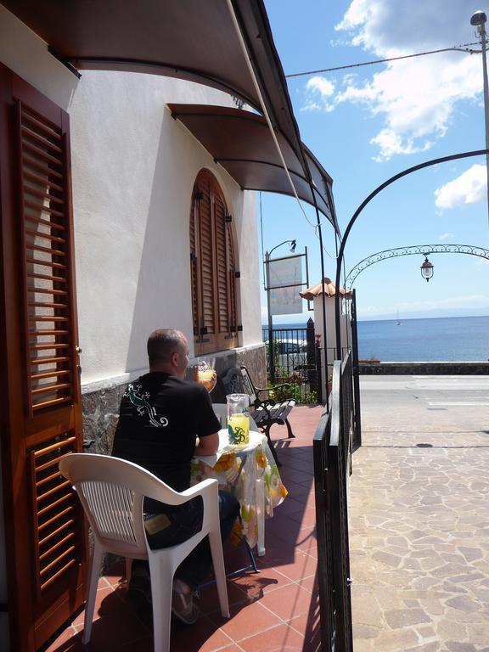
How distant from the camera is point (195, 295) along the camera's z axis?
17.7 feet

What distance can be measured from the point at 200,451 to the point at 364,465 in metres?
3.52

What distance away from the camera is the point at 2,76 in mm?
2080

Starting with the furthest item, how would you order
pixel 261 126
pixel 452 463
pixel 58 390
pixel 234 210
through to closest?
pixel 234 210, pixel 452 463, pixel 261 126, pixel 58 390

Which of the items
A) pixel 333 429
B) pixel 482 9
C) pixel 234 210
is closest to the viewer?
pixel 333 429

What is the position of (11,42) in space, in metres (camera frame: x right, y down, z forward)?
(-1.16, -1.41, 2.36)

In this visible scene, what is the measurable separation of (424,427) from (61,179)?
674 cm

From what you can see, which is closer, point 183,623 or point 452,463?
point 183,623

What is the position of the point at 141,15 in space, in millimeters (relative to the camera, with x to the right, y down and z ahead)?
(-546, -1642, 2494)

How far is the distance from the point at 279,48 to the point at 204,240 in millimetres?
3296

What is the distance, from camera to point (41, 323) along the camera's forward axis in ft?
8.03

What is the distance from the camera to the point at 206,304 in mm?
5805

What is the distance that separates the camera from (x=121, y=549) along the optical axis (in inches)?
84.0

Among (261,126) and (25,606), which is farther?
(261,126)

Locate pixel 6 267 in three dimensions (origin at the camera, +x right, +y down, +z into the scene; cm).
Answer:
(-103, -25, 205)

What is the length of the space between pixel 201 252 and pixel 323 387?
4.71 metres

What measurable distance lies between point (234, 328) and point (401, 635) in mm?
4870

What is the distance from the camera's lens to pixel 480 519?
391 centimetres

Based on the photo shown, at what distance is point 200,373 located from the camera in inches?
158

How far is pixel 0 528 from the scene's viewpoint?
210 cm

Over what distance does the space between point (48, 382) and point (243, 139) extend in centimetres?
357

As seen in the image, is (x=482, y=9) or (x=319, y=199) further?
(x=482, y=9)

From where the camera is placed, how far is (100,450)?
9.82 feet
